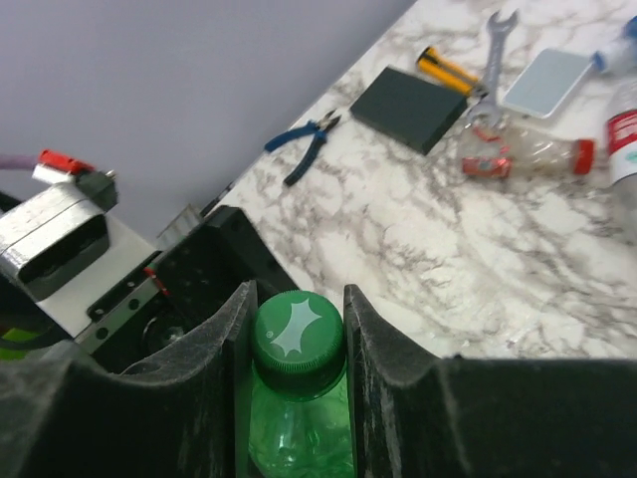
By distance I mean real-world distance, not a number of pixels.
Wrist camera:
The point at x=421, y=289 and the point at x=548, y=58 sit about 0.352 m from each other.
In this image, the depth of the point at x=421, y=289 is roughly 0.491 m.
Seen from the camera, the point at x=550, y=69 lies at a depth of 0.506 m.
For the point at x=140, y=325 versus the point at x=542, y=36, closer to the camera is the point at x=140, y=325.
Comparing how far the point at x=386, y=252 and the point at x=580, y=316 are from the camera, the nearer is the point at x=580, y=316.
The point at x=548, y=58 has a depth from the camera of 0.513 m.
